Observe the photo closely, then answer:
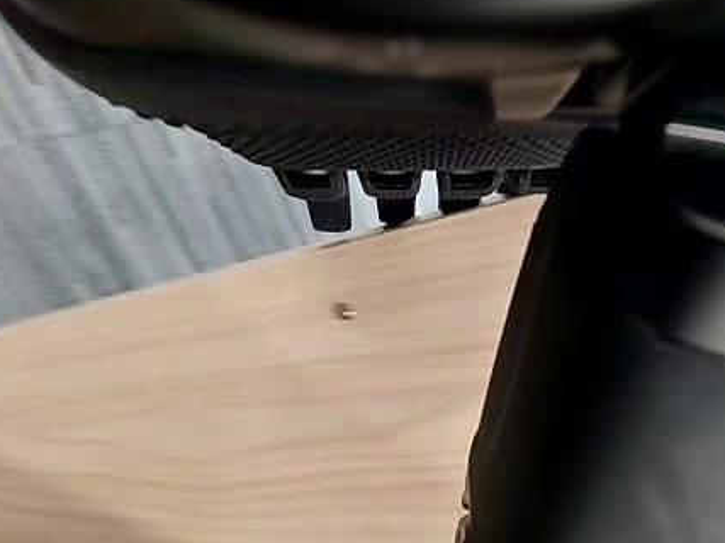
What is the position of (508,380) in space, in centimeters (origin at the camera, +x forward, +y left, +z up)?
(5.9, -1.8, -1.3)

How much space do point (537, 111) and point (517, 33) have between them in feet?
0.033

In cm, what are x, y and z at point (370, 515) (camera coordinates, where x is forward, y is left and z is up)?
(30.2, -0.5, -15.0)

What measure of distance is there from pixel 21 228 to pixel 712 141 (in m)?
0.849

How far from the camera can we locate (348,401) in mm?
290

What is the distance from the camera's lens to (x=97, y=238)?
82.6 cm

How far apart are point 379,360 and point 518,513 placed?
0.217 metres

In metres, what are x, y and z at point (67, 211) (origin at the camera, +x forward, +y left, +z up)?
(0.798, 0.418, 0.083)

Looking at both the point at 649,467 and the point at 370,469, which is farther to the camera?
the point at 370,469

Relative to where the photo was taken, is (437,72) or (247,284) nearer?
(437,72)

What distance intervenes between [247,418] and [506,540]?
295 mm

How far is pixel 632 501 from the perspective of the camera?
0.158 feet

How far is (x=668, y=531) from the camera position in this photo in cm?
4.8

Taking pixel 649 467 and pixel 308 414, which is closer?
pixel 649 467

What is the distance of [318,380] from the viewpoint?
297mm

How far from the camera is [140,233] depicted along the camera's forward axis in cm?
88.3

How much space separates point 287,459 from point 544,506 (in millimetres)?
295

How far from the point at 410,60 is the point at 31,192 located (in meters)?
0.851

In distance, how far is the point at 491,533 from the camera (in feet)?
0.203

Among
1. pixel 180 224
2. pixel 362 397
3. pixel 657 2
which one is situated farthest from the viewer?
pixel 180 224

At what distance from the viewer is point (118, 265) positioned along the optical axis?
84.3 cm

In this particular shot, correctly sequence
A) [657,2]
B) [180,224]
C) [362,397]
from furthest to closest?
1. [180,224]
2. [362,397]
3. [657,2]

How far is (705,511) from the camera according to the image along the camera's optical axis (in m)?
0.047
